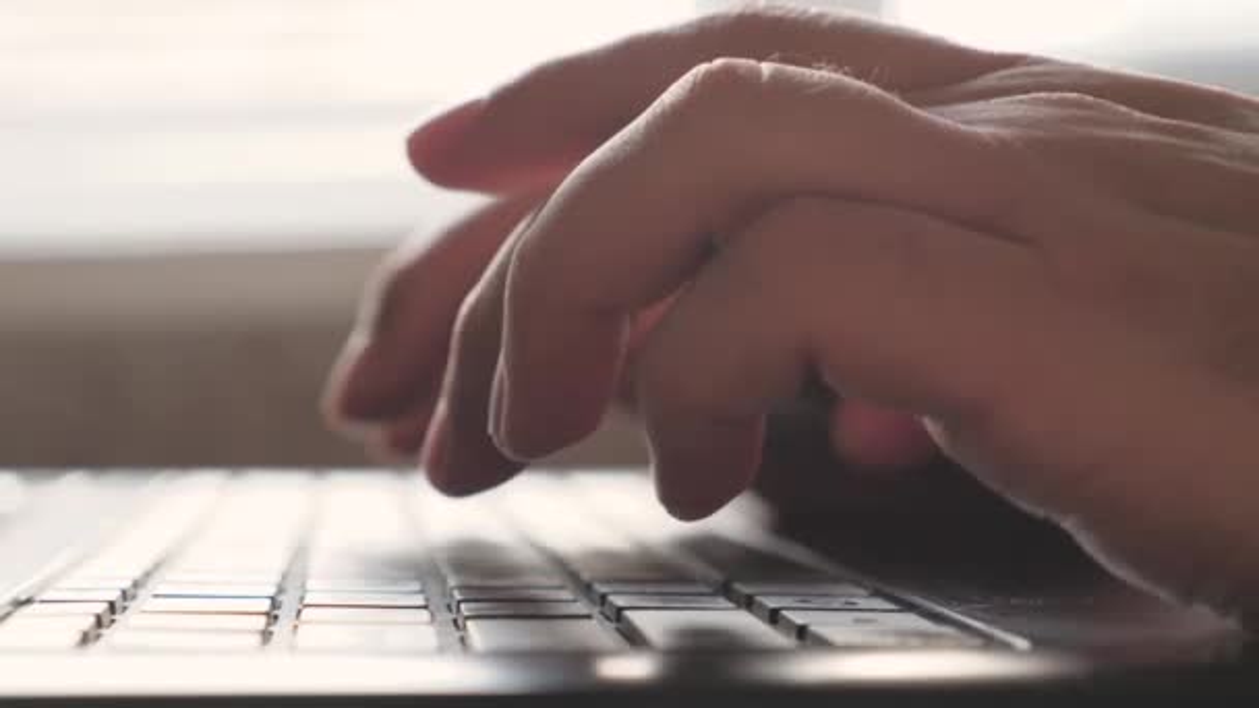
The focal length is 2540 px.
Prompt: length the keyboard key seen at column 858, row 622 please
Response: 0.7 in

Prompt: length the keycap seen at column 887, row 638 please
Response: 0.7 in

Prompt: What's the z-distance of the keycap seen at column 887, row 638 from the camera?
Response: 9.3 in

